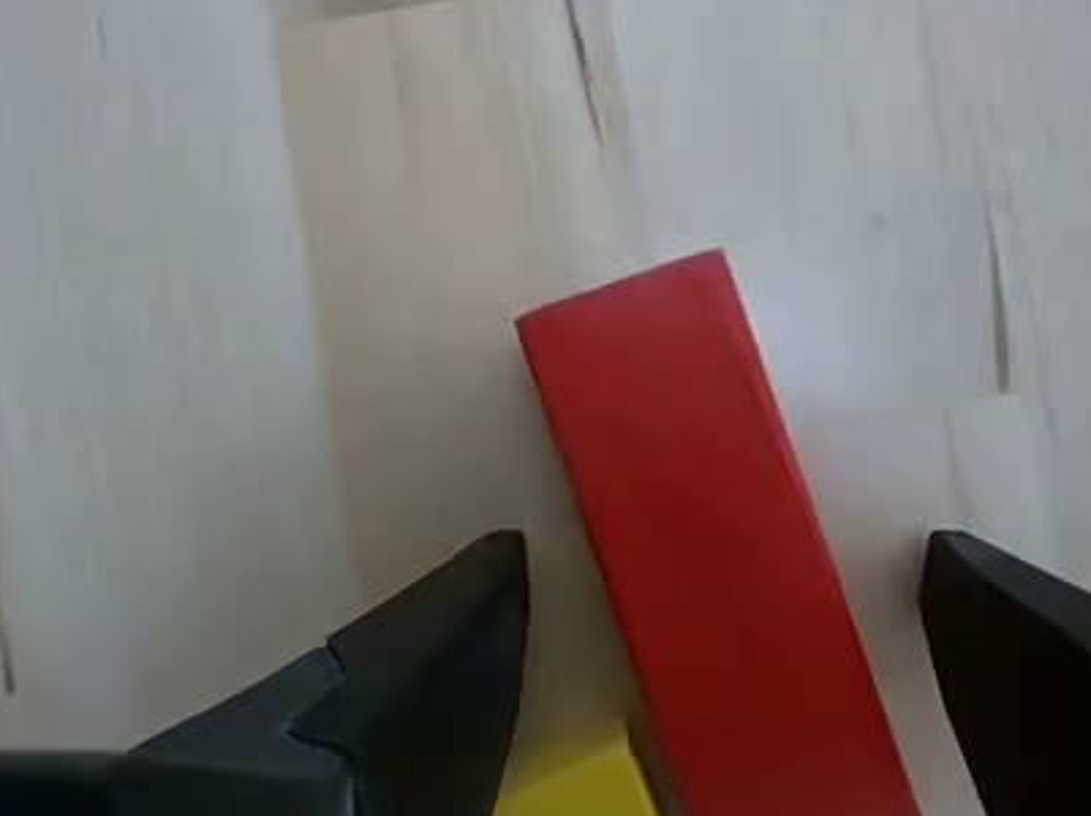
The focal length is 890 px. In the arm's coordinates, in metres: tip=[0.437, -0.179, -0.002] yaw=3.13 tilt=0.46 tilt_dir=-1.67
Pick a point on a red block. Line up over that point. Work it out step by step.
Red block: pixel (776, 743)
Where the gripper would land: (725, 574)
Error right in the picture ≈ 0.003 m
Error up in the picture ≈ -0.016 m
Picture right, in the arm's axes = (cos(yaw), sin(yaw)) = (cos(3.13), sin(3.13)) = (-1.000, 0.012)
Picture up, in the arm's axes = (-sin(yaw), cos(yaw)) = (-0.012, -1.000)
Move = error right * picture right + error up * picture up = 0.003 * (-1.000, 0.012) + (-0.016) * (-0.012, -1.000) = (-0.003, 0.016) m
New position = tip + move = (0.437, -0.179) + (-0.003, 0.016) = (0.434, -0.163) m
Distance to move = sqrt((-0.003)^2 + 0.016^2) = 0.016 m
Already lined up (within 0.02 m)? 0.016 < 0.02, so yes
